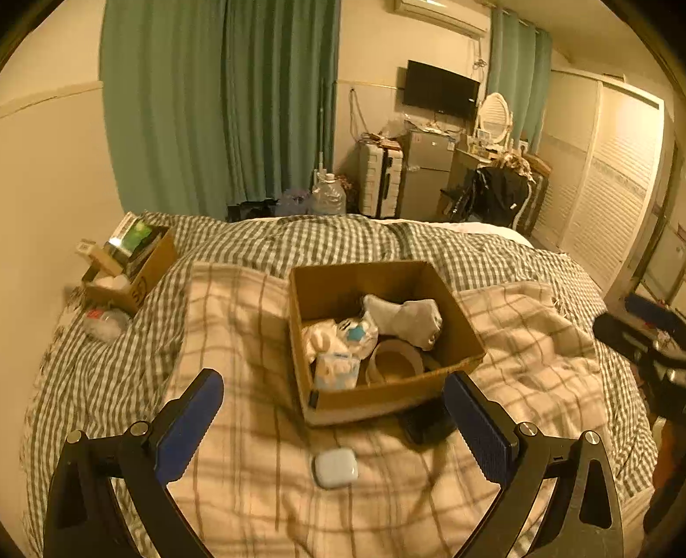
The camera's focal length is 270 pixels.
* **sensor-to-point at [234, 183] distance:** 84 inches
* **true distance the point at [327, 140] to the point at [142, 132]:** 65 inches
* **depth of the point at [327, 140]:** 83 inches
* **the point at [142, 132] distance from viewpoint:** 29 inches
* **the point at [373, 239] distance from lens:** 24 inches
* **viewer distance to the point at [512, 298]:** 17 inches
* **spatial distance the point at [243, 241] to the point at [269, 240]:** 2 inches
